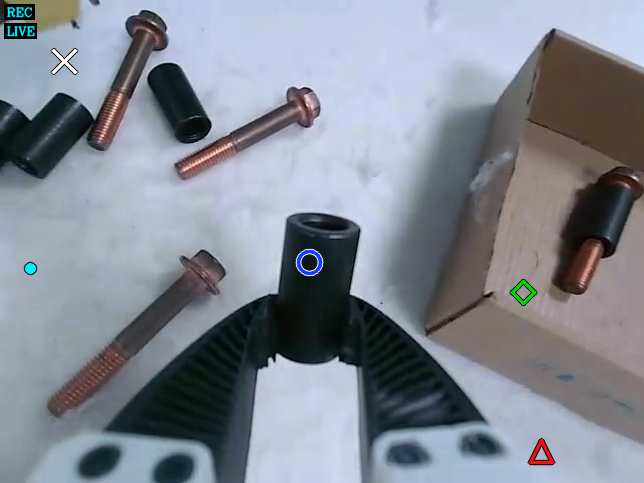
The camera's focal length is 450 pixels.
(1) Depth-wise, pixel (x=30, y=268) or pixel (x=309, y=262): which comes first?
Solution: Pixel (x=309, y=262).
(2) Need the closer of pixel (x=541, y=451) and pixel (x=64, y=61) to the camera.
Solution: Pixel (x=541, y=451).
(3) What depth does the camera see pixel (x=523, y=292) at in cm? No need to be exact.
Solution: 20 cm.
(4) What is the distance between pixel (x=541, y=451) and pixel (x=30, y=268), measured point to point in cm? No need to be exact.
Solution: 21 cm.
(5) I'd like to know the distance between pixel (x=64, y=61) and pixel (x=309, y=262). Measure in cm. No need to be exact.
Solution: 19 cm.
